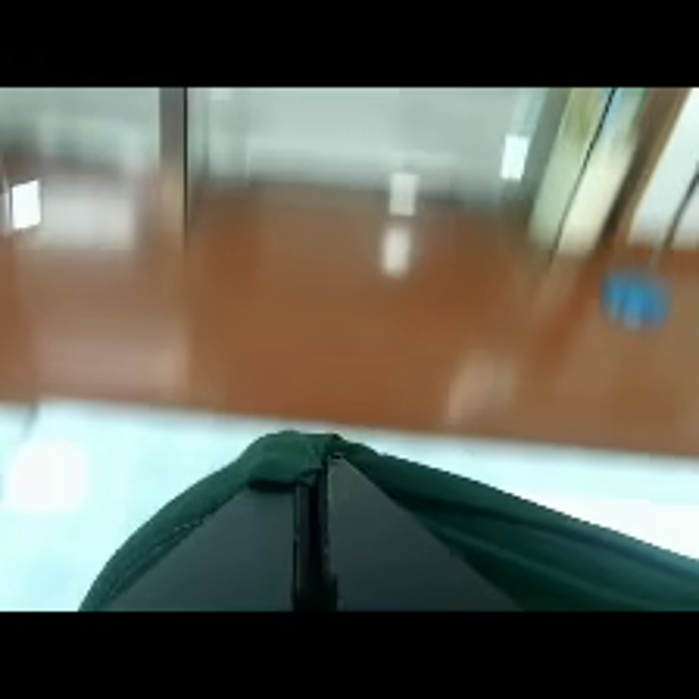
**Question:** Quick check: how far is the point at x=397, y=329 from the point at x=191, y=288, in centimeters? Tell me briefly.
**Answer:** That's roughly 30.8 centimeters.

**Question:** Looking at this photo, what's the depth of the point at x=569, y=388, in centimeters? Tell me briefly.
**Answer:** Maybe 101.5 centimeters.

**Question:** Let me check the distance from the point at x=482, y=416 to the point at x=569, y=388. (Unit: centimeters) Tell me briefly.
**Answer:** Just about 14.3 centimeters.

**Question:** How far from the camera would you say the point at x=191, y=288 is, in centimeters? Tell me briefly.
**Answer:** Its depth is about 110.5 centimeters.

